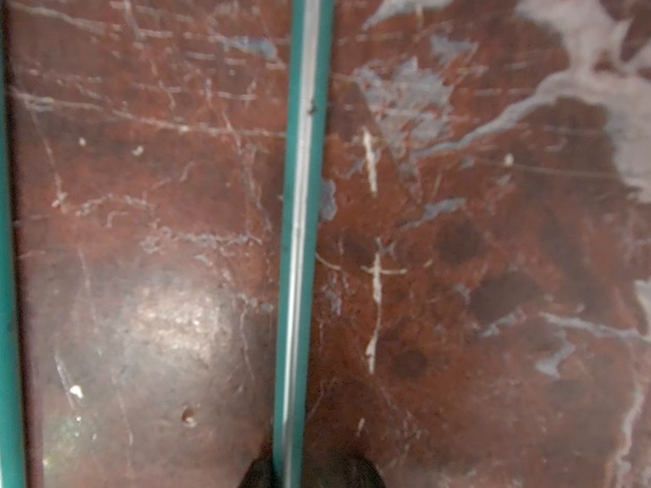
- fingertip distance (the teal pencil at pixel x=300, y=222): 0.06 meters
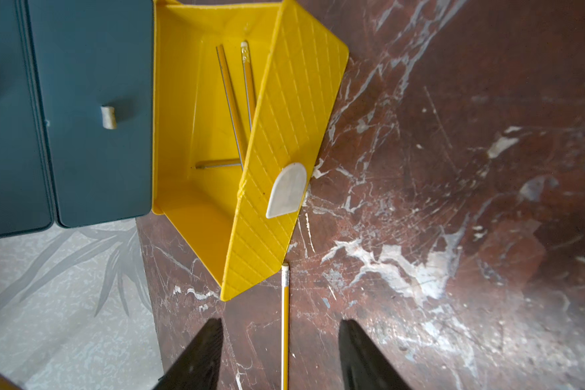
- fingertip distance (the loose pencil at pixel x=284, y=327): 0.14 meters
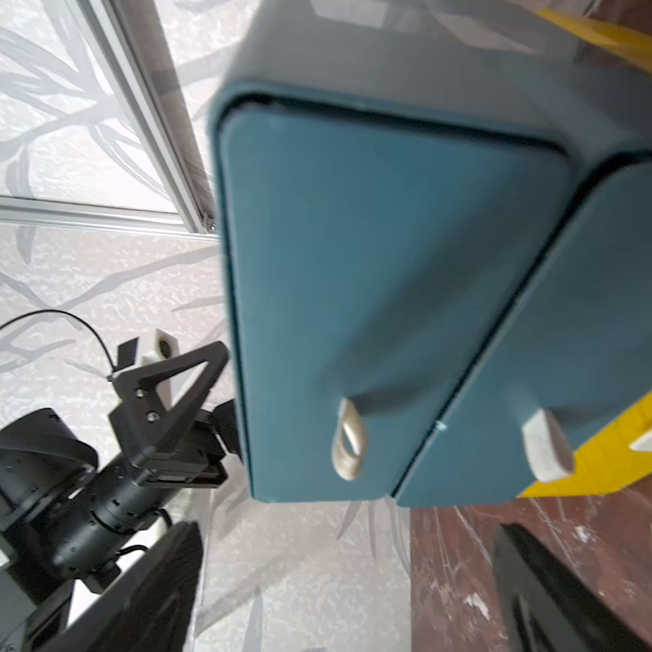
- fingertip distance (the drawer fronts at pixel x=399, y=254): 0.07 meters
